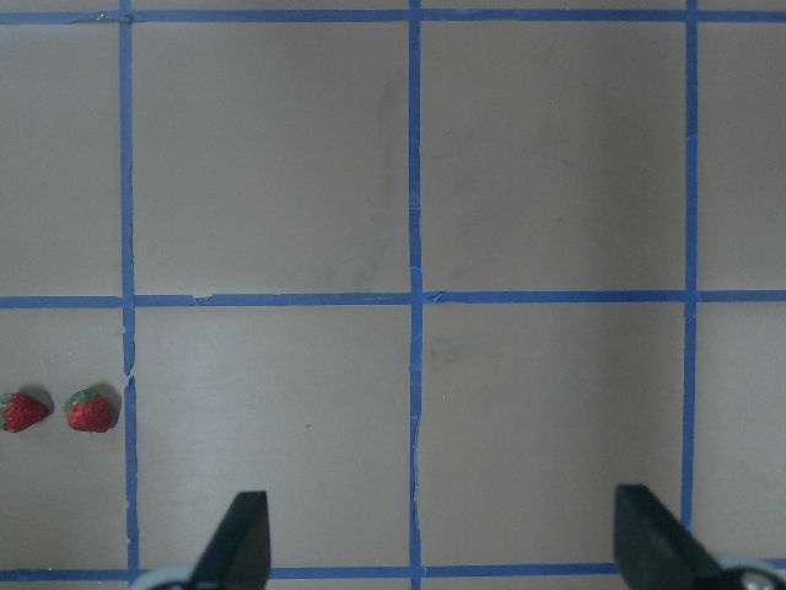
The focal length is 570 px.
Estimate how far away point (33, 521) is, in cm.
48.9
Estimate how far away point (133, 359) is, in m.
0.486
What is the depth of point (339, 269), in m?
0.487
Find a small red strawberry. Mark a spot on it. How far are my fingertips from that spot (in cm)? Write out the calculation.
Where the fingertips would meet: pixel (437, 502), depth ≈ 16.0 cm
Small red strawberry: pixel (20, 411), depth ≈ 46.1 cm
Ahead = object depth - fingertip depth = 46.1 - 16.0 = 30.1 cm
Right of the fingertips ≈ -31.6 cm
Down from the fingertips ≈ 3.5 cm
Straight-line distance = √(ahead² + right² + down²) = √(30.1² + (-31.6)² + 3.5²) = 43.8 cm
